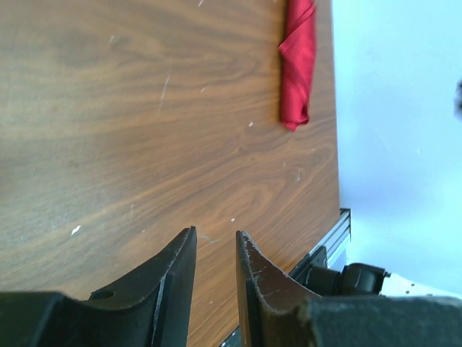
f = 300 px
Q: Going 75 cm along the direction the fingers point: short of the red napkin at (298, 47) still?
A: no
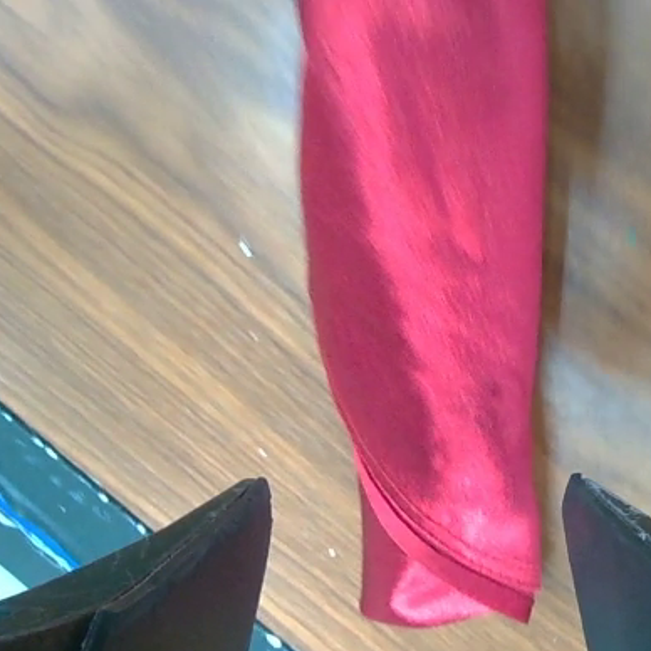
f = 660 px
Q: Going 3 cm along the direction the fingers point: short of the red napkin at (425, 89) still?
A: yes
